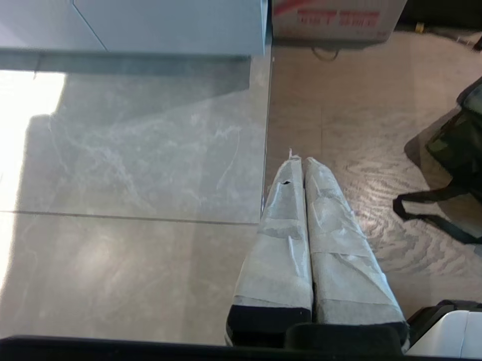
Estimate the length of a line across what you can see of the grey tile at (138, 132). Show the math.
Actual size ≈ 57.3 cm
Edges: (28, 126), (264, 139)
Size in the image = √((264 - 28)² + (139 - 126)²) = 236 px
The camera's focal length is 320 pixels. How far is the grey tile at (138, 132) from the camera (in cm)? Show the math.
Depth = focal length × actual size / size in the image = 320 × 57.3 / 236 = 77.7 cm
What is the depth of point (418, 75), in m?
0.813
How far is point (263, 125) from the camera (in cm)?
76.8
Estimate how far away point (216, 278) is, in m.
0.662
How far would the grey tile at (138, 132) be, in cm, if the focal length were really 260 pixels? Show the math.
Depth = focal length × actual size / size in the image = 260 × 57.3 / 236 = 63.1 cm
